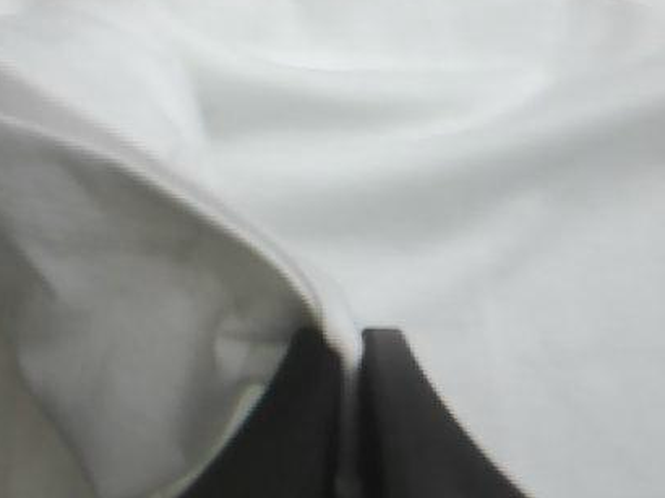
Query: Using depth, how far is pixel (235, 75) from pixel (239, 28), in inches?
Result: That's roughly 0.5 inches.
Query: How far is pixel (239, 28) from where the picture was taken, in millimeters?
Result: It's about 223 millimeters away.
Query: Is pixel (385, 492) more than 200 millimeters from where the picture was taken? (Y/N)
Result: N
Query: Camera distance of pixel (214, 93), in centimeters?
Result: Close to 22.0 centimeters.
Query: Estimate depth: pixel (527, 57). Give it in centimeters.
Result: Pixel (527, 57) sits about 24.4 centimeters away.
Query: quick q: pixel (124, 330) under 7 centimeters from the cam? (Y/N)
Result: N
